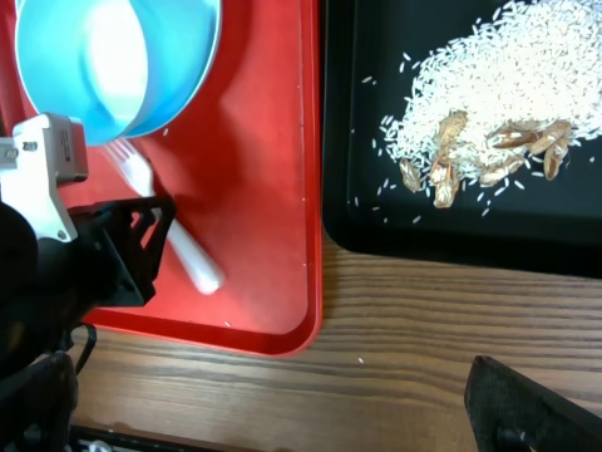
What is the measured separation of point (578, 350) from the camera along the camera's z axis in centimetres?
29.1

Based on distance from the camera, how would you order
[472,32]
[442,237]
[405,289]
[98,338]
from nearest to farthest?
[472,32] < [442,237] < [405,289] < [98,338]

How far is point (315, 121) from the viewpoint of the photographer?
10.88 inches

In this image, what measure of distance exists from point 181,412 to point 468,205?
34.1cm

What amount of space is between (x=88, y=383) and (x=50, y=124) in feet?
1.104

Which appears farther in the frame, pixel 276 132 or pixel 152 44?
pixel 276 132

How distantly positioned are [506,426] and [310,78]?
24.3 cm

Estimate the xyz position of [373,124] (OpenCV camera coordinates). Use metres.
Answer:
(0.049, -0.069, 0.283)

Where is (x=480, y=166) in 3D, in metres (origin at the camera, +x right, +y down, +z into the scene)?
(0.114, -0.038, 0.268)

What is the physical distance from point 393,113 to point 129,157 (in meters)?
0.217

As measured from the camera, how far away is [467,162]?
269mm

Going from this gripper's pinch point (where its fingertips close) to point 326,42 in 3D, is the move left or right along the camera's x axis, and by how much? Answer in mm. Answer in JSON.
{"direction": "right", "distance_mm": 23}

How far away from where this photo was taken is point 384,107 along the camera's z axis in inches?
10.93

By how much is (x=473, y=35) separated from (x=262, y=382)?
31.8 centimetres

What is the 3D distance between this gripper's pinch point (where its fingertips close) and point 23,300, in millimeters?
129

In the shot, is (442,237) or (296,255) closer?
(442,237)

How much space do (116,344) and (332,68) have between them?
13.66 inches

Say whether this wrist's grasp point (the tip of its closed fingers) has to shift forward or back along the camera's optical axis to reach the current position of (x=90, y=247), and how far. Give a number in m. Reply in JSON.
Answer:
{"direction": "forward", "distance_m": 0.145}

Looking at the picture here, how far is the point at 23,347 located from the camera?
0.175 metres

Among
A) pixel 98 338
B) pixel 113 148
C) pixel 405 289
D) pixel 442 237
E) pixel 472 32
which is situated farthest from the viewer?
pixel 98 338

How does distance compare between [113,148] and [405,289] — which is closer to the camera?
[405,289]

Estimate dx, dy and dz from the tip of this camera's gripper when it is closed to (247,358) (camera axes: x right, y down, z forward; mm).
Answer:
(-42, 87, 276)

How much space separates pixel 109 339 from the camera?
0.415m

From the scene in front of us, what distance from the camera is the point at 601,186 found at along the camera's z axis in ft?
0.844

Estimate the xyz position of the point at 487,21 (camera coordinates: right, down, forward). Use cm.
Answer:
(11.0, -12.1, 24.8)

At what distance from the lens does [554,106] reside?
0.817ft

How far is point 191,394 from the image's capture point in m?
0.402
